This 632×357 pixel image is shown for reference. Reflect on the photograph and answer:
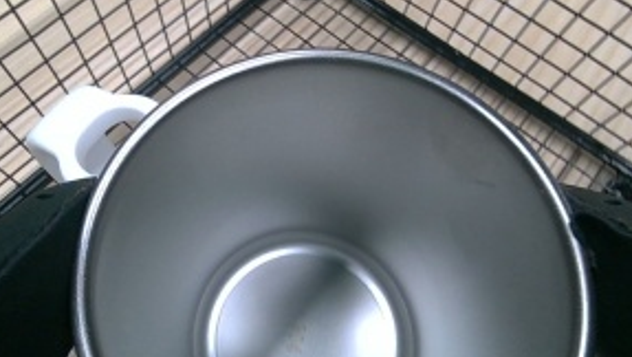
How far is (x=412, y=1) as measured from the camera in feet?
0.86

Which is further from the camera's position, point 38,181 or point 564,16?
point 564,16

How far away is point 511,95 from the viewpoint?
9.21 inches

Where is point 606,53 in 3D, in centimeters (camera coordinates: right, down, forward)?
(15.0, -6.4, 25.9)

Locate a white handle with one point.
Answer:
[78, 131]

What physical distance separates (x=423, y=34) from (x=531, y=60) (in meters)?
0.06

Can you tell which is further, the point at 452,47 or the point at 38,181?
the point at 452,47

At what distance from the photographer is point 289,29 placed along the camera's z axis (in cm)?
24.5

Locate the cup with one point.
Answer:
(327, 254)

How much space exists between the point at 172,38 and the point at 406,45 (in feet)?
0.39

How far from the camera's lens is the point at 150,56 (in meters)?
0.23

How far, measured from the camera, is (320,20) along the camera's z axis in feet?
0.82

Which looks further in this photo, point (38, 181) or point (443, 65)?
point (443, 65)

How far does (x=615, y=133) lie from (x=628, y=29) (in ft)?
0.23

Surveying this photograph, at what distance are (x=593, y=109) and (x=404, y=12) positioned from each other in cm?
10.4

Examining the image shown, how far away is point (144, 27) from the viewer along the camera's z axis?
24.1 cm

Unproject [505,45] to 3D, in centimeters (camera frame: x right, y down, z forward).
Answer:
(9.6, -6.8, 25.3)

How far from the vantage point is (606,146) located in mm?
225

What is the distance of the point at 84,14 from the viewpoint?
0.24 m
